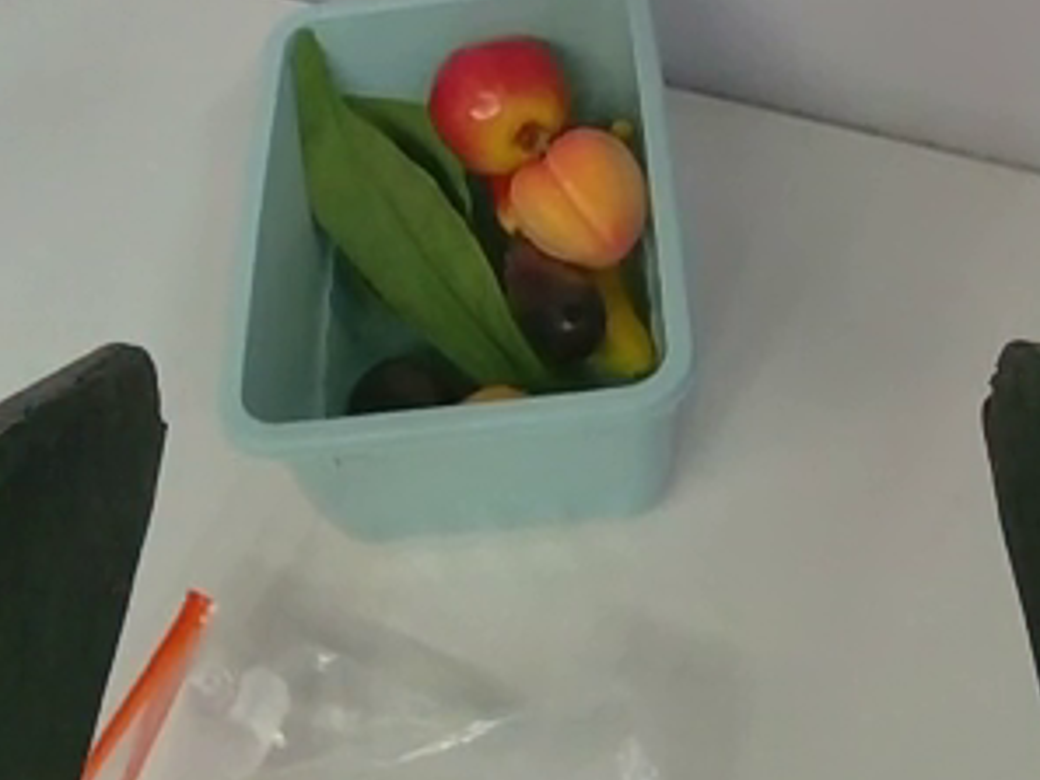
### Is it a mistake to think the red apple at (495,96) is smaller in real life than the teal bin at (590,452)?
no

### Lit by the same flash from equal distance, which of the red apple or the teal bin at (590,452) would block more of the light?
the teal bin

